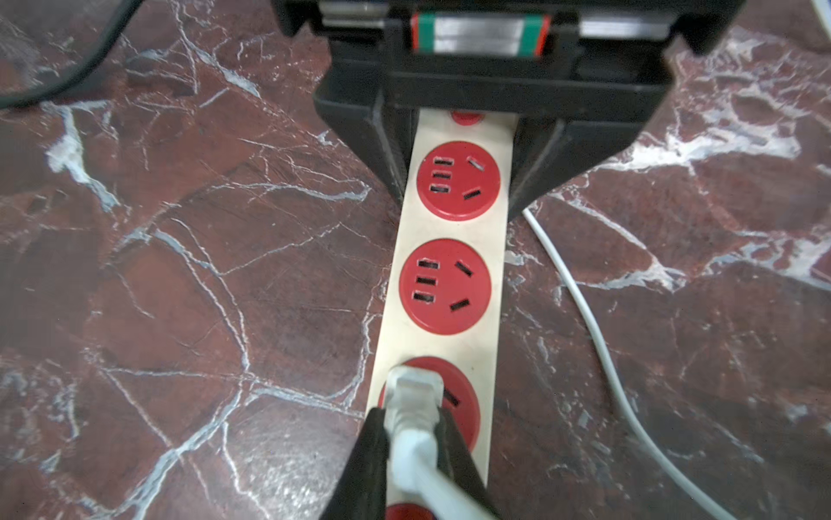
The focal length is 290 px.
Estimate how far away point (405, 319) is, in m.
0.113
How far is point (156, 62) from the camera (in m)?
0.200
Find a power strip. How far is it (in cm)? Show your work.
Position in the image: (408, 342)
Edge pixels: (387, 289), (501, 298)
Size in the image = √((501 - 387)² + (298 - 289)²) = 114 px
Physical size ≈ 4.5 cm
Depth = focal length · physical size / size in the image = 290 · 4.5 / 114 = 11.4 cm
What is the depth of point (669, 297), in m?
0.144
